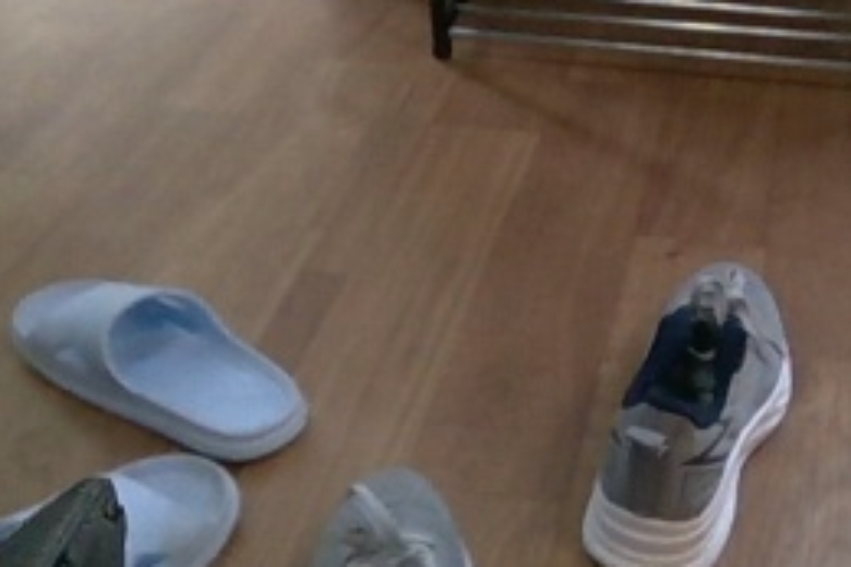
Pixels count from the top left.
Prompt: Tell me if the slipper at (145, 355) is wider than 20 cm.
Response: No.

